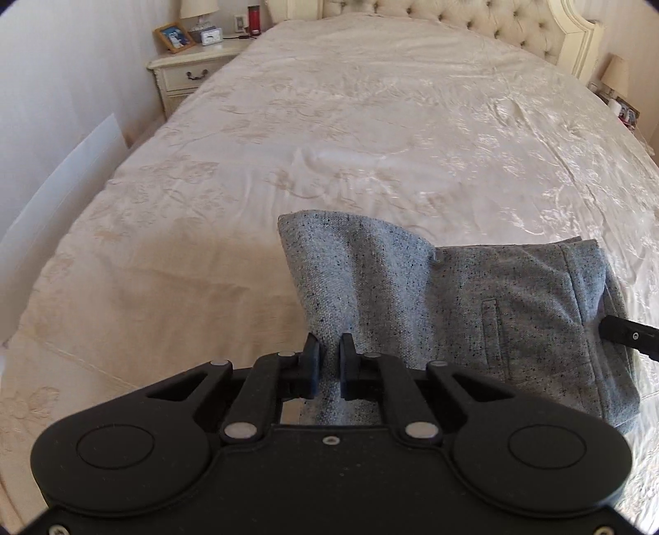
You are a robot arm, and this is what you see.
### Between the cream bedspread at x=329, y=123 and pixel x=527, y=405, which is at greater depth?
The cream bedspread at x=329, y=123

